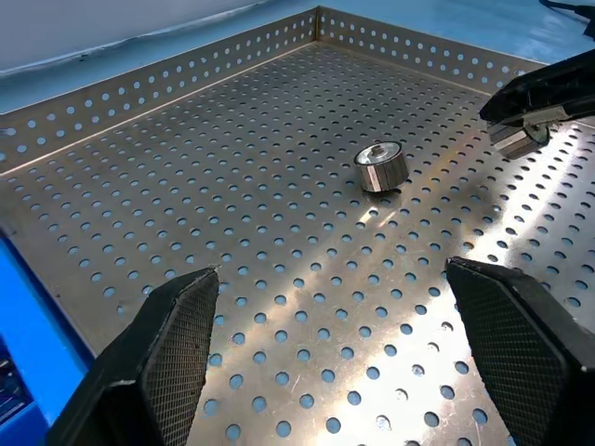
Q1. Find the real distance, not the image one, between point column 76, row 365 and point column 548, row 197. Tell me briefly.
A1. Straight line: 12.8 inches.

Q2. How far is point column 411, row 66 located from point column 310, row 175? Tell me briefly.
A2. Just about 9.5 inches.

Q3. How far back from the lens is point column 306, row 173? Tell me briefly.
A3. Roughly 12.3 inches.

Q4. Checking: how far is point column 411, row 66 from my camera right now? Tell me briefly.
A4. 17.5 inches or so.

